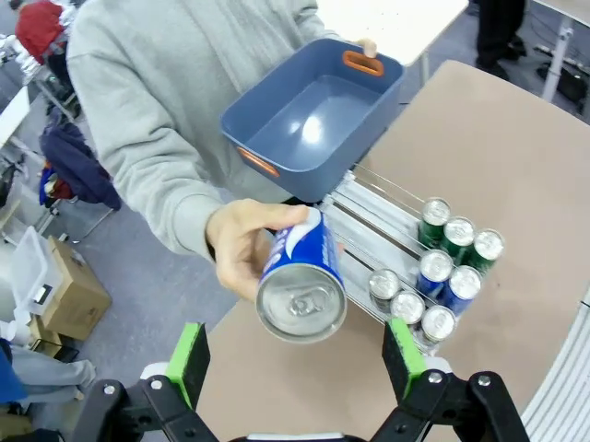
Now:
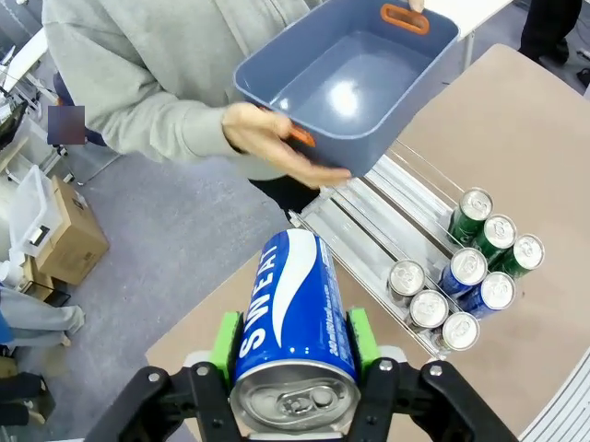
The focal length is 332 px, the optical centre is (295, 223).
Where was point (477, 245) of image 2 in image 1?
[443, 247]
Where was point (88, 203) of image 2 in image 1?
[86, 259]
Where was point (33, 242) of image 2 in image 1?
[37, 301]
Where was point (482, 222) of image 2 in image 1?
[442, 226]
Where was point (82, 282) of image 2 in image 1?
[89, 336]
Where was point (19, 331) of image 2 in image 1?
[32, 387]
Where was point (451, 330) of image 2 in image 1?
[430, 323]
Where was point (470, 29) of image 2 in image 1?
[422, 51]
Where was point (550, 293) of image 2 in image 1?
[524, 279]
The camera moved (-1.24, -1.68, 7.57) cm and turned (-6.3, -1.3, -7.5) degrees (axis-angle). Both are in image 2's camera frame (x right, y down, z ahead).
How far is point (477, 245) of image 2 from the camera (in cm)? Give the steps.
In image 1: (443, 247)
Lens distortion: too large to triangulate
Depth ≈ 45.4 cm
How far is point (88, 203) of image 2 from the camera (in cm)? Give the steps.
In image 1: (86, 259)
Lens distortion: too large to triangulate
Depth ≈ 206.9 cm
